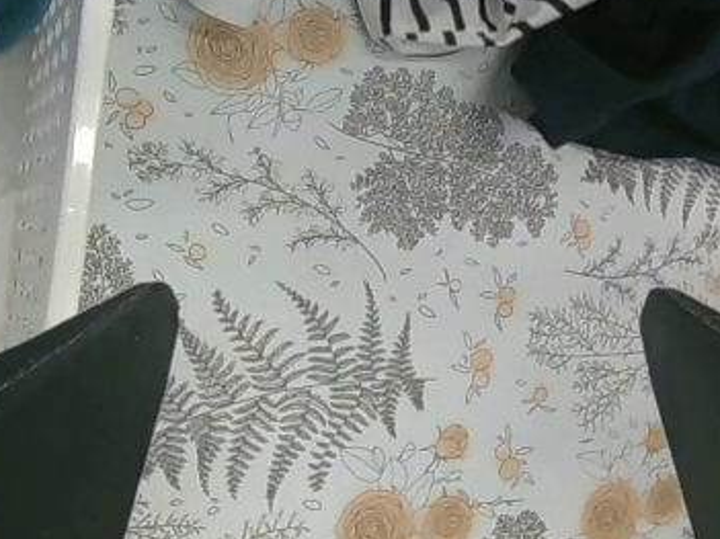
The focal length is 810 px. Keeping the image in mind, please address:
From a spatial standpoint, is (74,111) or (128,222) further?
(128,222)

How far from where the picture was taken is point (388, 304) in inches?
15.57

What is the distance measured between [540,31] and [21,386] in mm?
350

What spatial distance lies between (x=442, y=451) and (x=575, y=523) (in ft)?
0.320

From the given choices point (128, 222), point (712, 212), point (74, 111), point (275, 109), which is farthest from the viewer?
point (712, 212)

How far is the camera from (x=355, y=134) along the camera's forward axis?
38.5 cm

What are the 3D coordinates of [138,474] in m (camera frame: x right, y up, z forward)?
(-0.037, -0.034, 0.140)

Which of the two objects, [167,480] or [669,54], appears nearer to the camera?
[167,480]

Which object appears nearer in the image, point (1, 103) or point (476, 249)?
point (1, 103)

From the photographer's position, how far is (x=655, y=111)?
0.434 metres

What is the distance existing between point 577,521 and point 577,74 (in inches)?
9.56

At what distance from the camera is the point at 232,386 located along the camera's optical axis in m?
0.367

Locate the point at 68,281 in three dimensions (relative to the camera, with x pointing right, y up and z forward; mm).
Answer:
(-89, -3, 255)

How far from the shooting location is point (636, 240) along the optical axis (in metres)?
0.457

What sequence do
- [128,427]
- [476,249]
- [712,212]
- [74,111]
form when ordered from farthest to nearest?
[712,212], [476,249], [74,111], [128,427]

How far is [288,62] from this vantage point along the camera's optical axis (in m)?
0.370

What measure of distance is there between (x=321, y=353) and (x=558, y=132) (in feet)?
0.525

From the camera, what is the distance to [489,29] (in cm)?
37.9

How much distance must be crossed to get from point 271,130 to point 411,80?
0.077 m

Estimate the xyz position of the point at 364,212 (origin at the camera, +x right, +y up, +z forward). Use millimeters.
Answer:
(2, 28, 388)

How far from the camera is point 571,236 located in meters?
0.438

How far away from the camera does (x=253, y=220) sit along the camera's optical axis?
0.367 meters

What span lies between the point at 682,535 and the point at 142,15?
0.414 m
